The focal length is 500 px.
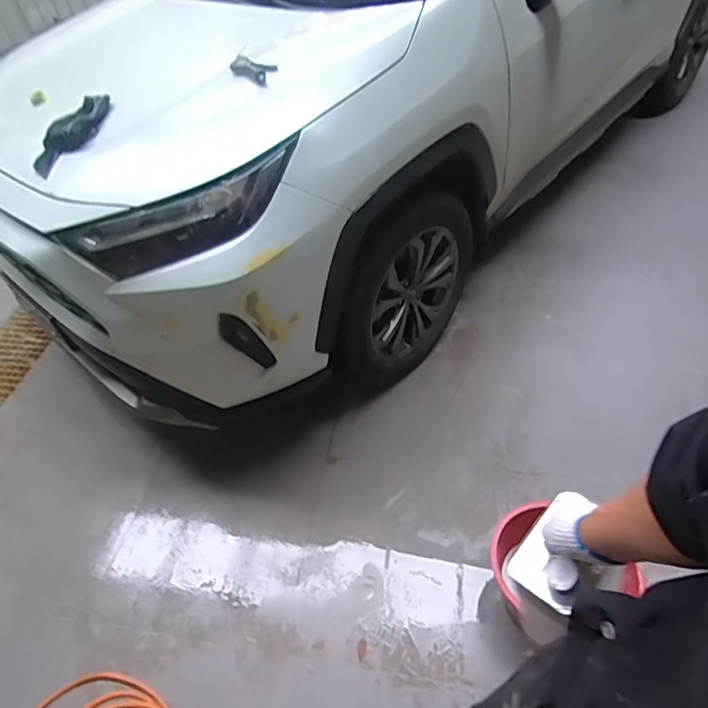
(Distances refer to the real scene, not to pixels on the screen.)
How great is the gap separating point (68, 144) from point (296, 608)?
1299mm

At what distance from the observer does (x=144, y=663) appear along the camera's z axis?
4.161ft

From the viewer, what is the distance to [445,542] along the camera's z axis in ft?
4.77

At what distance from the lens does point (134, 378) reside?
136.1 cm

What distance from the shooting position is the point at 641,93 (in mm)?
2006

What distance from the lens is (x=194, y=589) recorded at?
4.554ft

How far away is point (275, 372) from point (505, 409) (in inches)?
31.80

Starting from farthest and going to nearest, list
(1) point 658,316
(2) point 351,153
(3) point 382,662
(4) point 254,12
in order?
(1) point 658,316
(4) point 254,12
(3) point 382,662
(2) point 351,153

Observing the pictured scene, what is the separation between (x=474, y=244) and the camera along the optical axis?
1.80 m

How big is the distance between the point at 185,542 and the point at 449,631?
2.553ft

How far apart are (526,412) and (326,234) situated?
93.3cm

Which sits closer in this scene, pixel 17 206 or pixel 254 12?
pixel 17 206

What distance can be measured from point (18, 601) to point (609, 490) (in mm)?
1754

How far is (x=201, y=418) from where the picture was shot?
1.44 metres

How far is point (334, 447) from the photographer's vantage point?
1.61 meters

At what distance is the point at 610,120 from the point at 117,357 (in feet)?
6.71

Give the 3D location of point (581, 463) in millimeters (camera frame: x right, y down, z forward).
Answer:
(698, 338, 1533)

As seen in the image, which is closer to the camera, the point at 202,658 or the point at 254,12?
the point at 202,658

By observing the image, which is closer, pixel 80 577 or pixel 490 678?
pixel 490 678

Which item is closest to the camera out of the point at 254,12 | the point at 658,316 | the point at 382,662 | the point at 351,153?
the point at 351,153

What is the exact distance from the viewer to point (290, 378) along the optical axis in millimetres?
1412

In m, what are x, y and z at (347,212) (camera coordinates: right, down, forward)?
(-0.015, -0.338, 1.191)

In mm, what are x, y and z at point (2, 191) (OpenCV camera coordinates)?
(-855, -395, 1212)
